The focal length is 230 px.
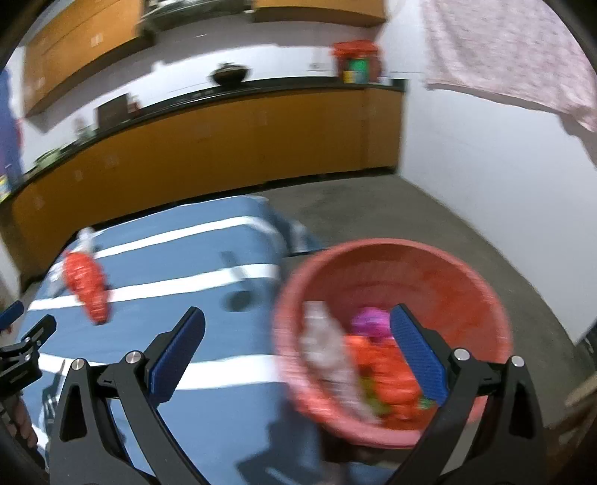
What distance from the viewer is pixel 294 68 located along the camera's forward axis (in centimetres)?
159.0

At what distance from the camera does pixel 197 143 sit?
133.5cm

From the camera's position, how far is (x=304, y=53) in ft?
4.96

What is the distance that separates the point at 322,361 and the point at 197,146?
5.058ft

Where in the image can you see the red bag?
(87, 285)

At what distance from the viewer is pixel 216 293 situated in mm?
252

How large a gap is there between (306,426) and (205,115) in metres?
1.59

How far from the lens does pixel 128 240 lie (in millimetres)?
367

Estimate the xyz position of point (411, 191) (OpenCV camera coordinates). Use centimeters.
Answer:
(84.7, -38.4, 155.7)

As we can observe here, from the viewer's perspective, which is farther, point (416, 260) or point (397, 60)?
point (397, 60)

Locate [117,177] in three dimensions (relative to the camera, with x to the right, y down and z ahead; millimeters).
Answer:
(-1347, -486, 1273)

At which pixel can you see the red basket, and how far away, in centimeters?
(440, 269), 28.7 centimeters

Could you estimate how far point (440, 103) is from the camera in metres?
1.09

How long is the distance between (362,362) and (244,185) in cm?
152.4

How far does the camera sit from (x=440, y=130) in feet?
3.92

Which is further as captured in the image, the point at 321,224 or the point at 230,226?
the point at 321,224

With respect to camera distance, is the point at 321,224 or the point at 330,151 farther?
the point at 330,151

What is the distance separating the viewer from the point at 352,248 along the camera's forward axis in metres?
0.31

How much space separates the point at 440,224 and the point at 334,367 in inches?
51.66
